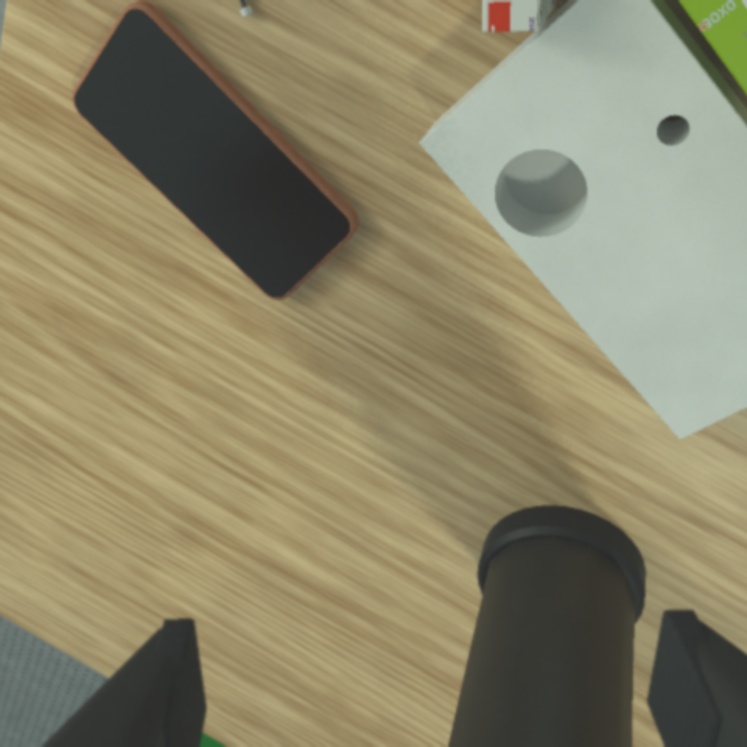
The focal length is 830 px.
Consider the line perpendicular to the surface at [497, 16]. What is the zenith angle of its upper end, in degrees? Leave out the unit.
0
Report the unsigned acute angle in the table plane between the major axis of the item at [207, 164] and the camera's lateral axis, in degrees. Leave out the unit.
43
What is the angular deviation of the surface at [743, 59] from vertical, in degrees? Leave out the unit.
90
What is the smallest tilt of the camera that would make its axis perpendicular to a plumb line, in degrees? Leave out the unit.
53
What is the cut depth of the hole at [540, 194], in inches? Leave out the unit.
1
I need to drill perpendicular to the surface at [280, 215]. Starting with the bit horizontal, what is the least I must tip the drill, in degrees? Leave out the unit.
90
